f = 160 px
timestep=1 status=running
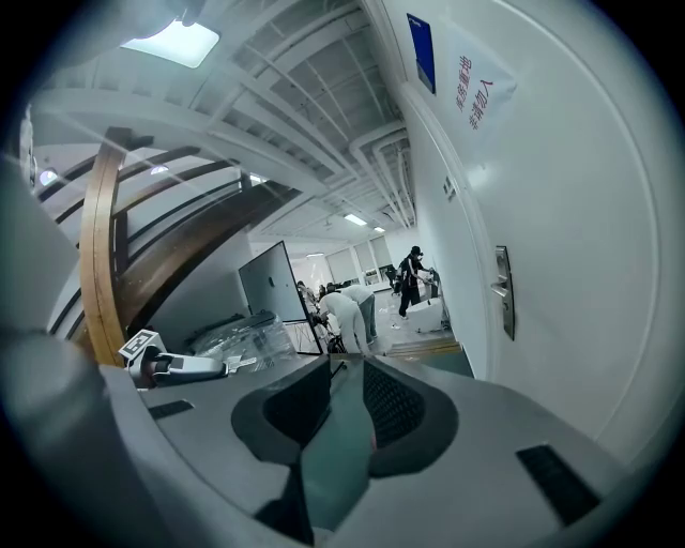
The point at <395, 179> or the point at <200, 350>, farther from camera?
the point at <395, 179>
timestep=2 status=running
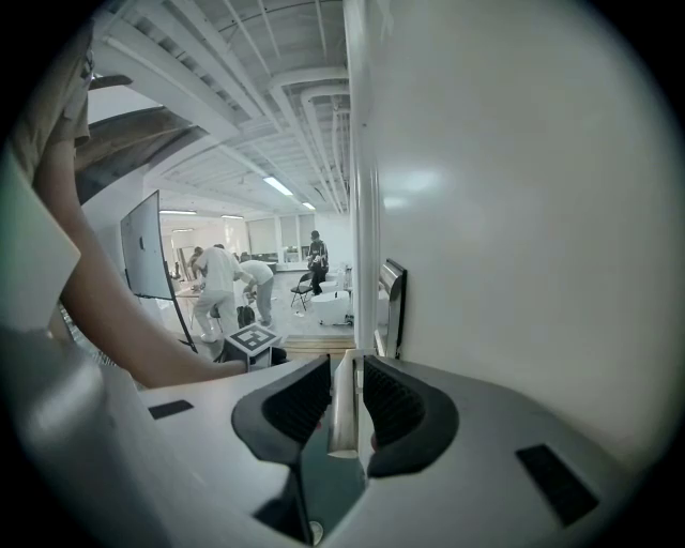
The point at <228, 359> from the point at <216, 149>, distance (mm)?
2289 mm
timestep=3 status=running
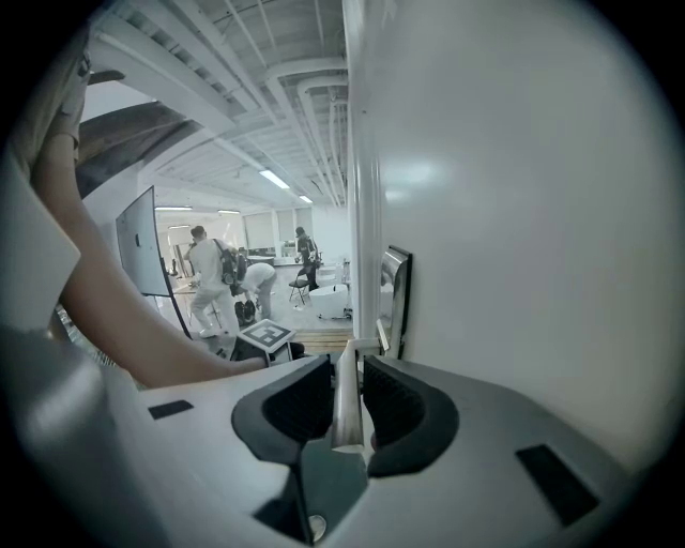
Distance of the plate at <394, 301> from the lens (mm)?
151 mm
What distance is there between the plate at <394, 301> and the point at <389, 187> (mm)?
138 mm
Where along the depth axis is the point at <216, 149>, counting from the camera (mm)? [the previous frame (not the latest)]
1268 mm
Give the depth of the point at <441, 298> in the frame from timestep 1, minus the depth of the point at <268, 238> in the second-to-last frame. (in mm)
-1118 mm
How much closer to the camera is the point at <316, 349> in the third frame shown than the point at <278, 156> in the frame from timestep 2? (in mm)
311 mm
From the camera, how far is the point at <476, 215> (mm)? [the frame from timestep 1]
508 mm
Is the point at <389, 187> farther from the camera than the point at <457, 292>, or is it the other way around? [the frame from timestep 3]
the point at <389, 187>
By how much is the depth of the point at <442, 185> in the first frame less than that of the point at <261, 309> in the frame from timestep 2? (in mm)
1693 mm
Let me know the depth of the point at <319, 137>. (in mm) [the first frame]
1040 mm
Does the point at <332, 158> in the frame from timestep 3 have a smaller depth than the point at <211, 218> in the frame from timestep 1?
nope
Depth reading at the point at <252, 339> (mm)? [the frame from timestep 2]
204 mm
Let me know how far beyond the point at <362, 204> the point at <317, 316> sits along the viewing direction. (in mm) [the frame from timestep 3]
2568 mm
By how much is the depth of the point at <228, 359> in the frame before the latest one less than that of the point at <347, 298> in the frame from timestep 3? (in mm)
2587 mm
